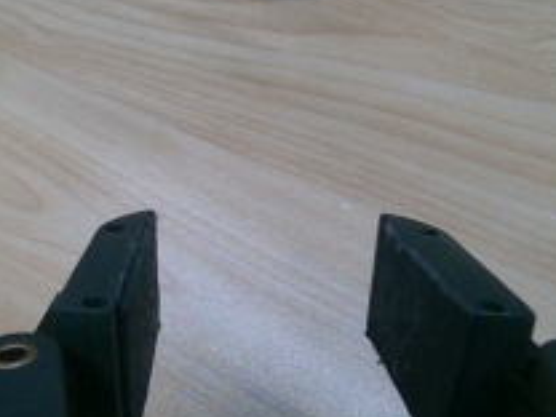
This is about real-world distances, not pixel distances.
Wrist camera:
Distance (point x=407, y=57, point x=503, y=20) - 4.5cm
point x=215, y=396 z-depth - 12.8cm
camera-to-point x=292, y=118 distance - 19.0cm
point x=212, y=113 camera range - 19.1cm
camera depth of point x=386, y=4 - 23.5cm
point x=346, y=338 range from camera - 14.0cm
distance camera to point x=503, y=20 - 23.0cm
